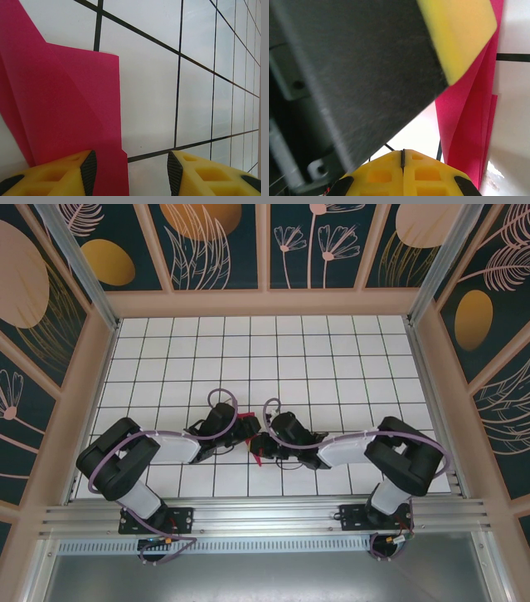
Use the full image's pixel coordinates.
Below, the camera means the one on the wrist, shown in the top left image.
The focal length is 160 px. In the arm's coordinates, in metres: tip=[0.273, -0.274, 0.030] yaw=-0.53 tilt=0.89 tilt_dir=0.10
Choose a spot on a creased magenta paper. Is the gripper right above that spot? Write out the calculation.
Creased magenta paper: pixel (69, 102)
Where the gripper would land: (110, 150)
Offset right in the picture ≈ -0.029 m
Offset up in the picture ≈ 0.033 m
Picture right, in the arm's axes = (cos(yaw), sin(yaw)) = (cos(-0.53), sin(-0.53)) = (0.863, -0.506)
Picture up, in the arm's axes = (-sin(yaw), cos(yaw)) = (0.506, 0.863)
Move = offset right · picture right + offset up · picture up = -0.029 · (0.863, -0.506) + 0.033 · (0.506, 0.863) = (-0.008, 0.043) m
Goal = tip + move = (0.273, -0.274) + (-0.008, 0.043) = (0.265, -0.231) m
Length of the move = √((-0.008)² + 0.043²) = 0.044 m
Lined up (within 0.02 m)? 0.044 ≥ 0.02, so no
